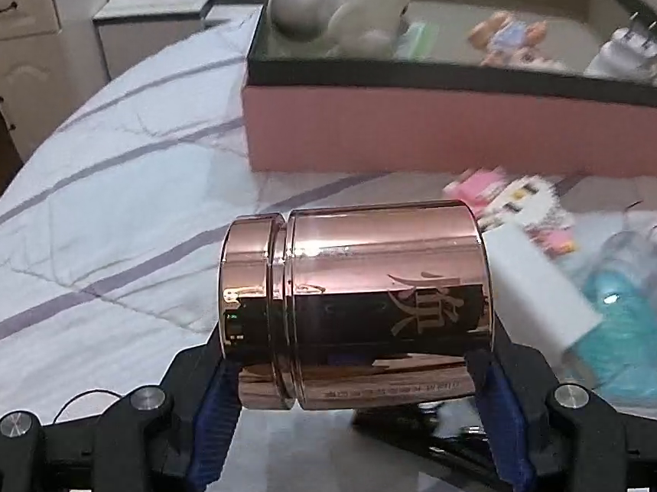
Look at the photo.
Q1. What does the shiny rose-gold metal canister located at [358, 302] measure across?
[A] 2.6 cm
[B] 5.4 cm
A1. [B]

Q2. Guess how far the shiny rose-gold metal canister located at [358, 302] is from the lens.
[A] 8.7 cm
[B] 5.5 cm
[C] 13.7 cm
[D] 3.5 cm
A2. [A]

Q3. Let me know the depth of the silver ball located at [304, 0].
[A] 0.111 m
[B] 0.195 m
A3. [B]

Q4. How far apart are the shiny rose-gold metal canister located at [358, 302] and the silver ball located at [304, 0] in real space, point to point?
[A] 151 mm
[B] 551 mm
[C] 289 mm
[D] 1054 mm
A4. [A]

